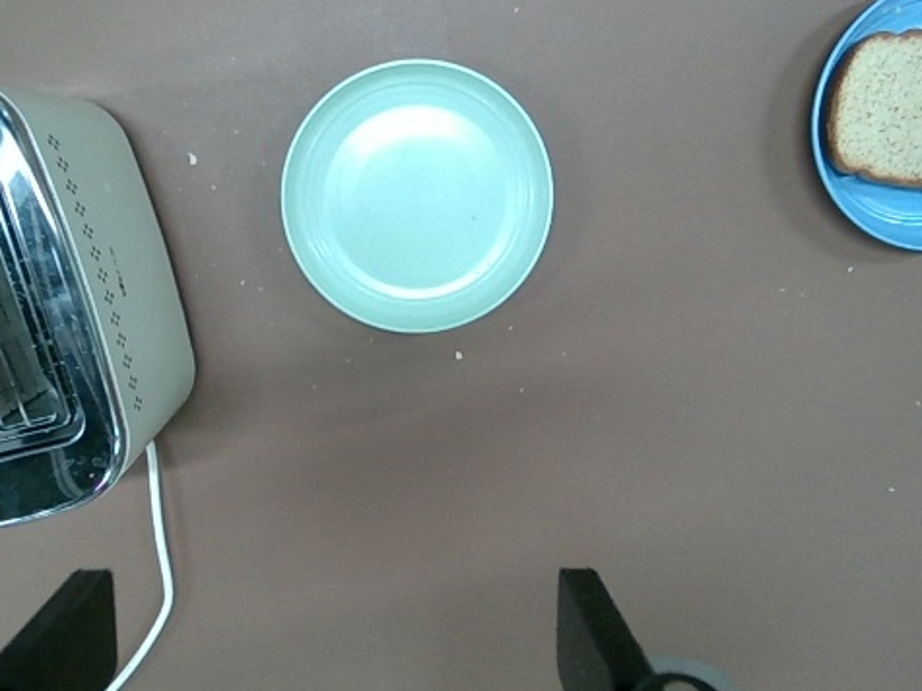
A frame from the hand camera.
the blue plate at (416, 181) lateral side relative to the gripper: right
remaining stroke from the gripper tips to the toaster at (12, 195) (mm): 236
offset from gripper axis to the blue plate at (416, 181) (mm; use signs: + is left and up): (-32, +116)
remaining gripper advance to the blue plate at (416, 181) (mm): 409
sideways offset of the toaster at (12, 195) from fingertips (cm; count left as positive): +18.6
